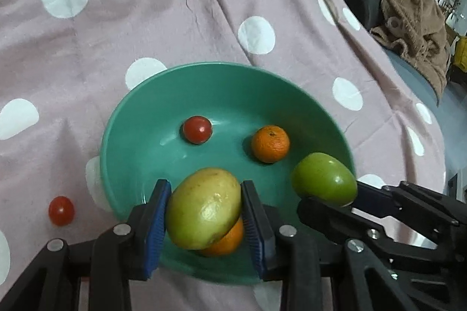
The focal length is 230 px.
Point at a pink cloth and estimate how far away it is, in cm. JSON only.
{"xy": [95, 34], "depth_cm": 27.7}
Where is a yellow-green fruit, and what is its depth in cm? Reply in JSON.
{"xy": [203, 208], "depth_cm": 9.2}
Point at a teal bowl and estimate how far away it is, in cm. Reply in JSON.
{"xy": [132, 124], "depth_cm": 19.6}
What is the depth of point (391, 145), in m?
0.29
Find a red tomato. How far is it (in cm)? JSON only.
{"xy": [61, 210], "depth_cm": 16.9}
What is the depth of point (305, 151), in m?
0.23
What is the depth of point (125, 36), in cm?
31.1
